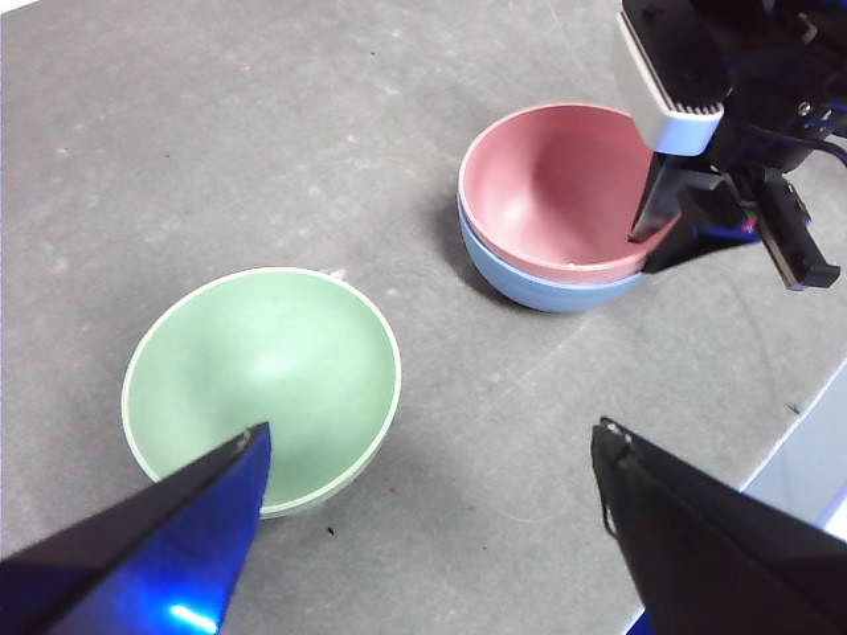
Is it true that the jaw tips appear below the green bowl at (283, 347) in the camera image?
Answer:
yes
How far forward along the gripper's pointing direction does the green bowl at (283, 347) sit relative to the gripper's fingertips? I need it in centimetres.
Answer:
25.4
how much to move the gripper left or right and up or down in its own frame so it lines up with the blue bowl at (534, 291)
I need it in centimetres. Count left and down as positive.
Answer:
[-6.6, 5.0]
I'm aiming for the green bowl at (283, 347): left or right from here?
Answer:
left
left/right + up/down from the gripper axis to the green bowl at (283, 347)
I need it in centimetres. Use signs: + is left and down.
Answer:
[10.0, 8.7]
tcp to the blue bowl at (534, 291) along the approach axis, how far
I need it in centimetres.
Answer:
26.0
